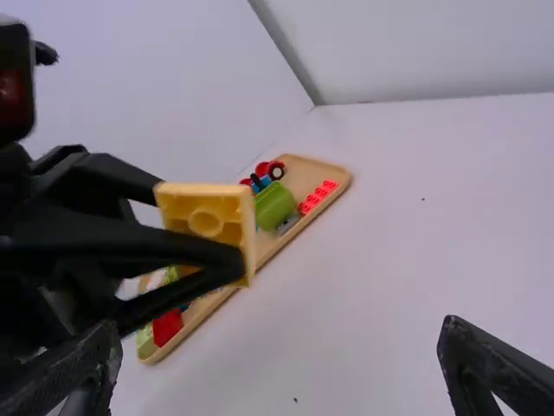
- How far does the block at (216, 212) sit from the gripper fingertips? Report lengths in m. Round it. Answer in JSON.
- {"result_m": 0.05}
